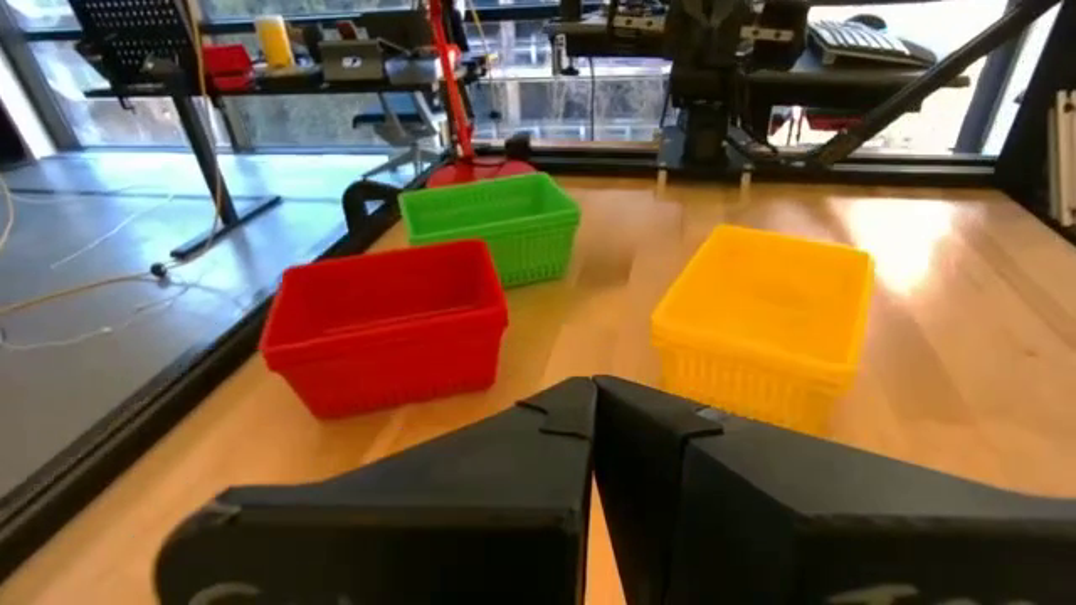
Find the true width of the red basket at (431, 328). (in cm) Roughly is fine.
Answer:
15
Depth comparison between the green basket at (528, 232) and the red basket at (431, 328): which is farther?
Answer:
green basket
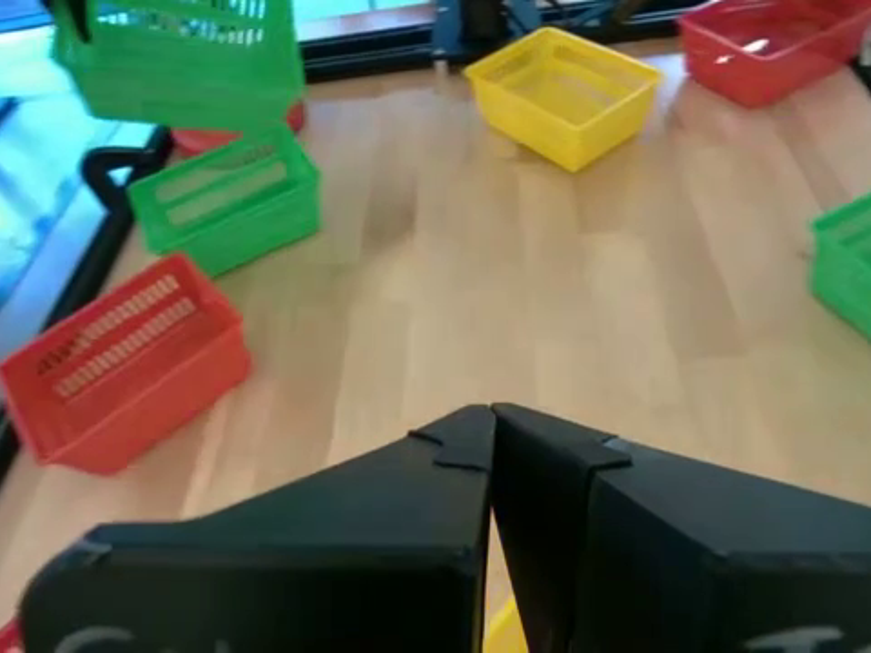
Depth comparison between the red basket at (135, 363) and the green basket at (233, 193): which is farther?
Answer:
green basket
